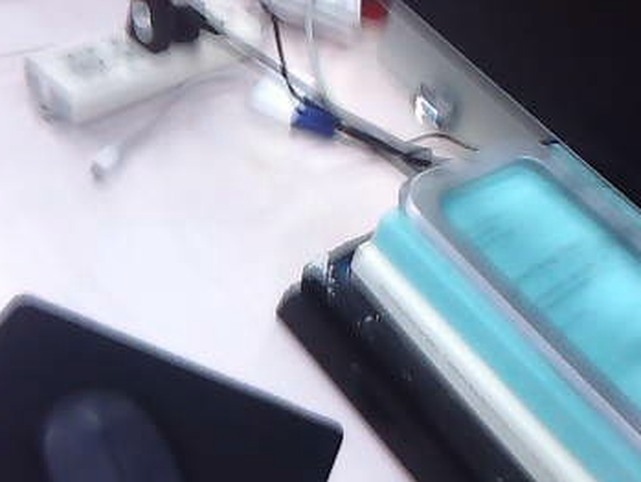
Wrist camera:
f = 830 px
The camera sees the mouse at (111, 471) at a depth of 43.4 centimeters.
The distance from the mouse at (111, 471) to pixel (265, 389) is 12.5 centimeters.
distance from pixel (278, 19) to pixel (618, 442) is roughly 53.5 centimeters
